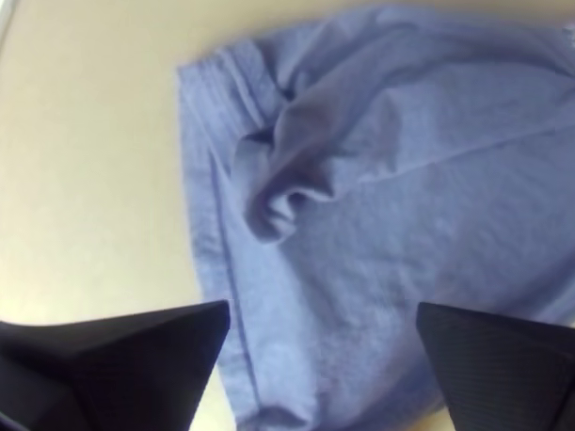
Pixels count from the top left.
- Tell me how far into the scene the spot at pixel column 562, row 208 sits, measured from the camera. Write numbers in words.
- eight inches
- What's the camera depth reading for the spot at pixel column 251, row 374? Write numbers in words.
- seven inches
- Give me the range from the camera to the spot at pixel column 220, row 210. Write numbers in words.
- eight inches
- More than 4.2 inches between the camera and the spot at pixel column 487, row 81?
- yes
